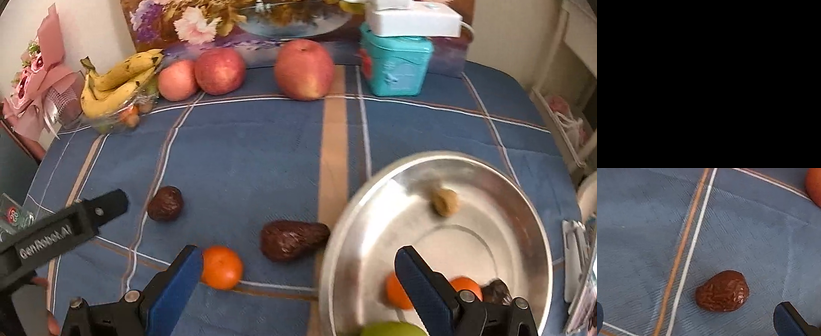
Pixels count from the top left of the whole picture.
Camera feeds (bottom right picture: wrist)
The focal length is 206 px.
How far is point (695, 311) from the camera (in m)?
0.169
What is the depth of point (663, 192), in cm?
21.8
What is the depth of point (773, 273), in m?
0.191
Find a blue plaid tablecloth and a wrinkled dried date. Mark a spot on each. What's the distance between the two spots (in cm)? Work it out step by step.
Blue plaid tablecloth: pixel (616, 223), depth ≈ 19.5 cm
Wrinkled dried date: pixel (723, 291), depth ≈ 15.6 cm
Offset in the image plane ≈ 11.3 cm
Depth offset = 19.5 - 15.6 = 3.9 cm
Total distance = sqrt(offset in the image plane^2 + depth offset^2) = sqrt(11.3^2 + 3.9^2) = 12.0 cm
